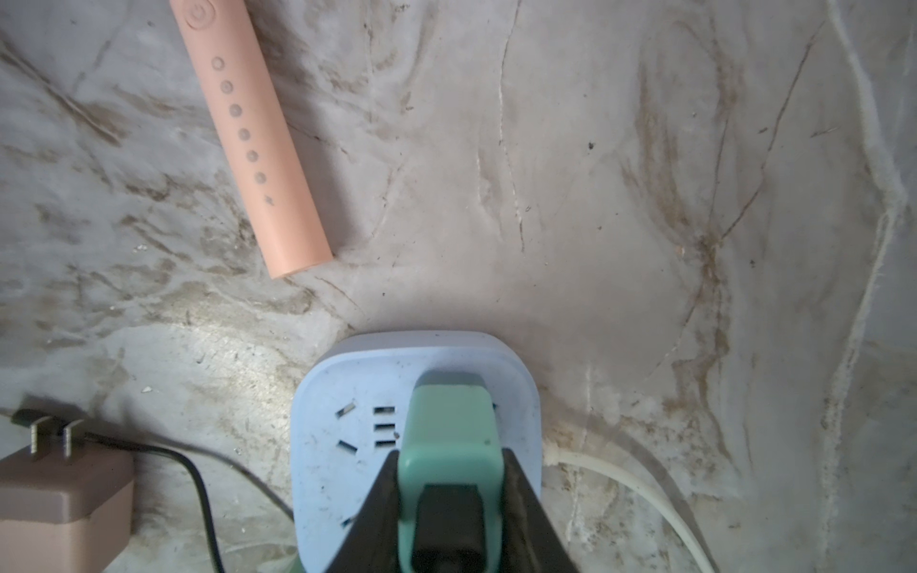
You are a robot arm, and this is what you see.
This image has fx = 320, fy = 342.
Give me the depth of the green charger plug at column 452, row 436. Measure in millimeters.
approximately 81 mm
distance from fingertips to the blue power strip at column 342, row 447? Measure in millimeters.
approximately 50 mm
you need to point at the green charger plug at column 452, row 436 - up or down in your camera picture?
up
